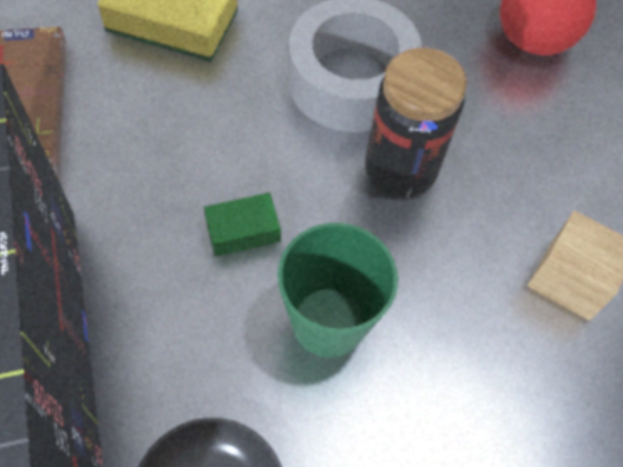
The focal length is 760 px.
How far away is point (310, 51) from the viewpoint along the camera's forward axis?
655mm

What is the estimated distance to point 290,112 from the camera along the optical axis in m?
0.682

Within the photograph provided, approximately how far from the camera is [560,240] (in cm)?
57.5

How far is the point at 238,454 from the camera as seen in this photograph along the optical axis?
0.536 m

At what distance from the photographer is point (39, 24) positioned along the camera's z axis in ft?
2.353

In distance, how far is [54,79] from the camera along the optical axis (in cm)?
66.5

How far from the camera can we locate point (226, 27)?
71.8 centimetres

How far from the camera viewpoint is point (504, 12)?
0.694 metres

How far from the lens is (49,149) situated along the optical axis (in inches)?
24.82

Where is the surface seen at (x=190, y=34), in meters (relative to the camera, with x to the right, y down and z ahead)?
(-0.110, -0.180, 0.679)

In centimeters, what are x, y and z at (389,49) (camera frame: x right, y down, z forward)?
(7.1, -16.8, 69.1)
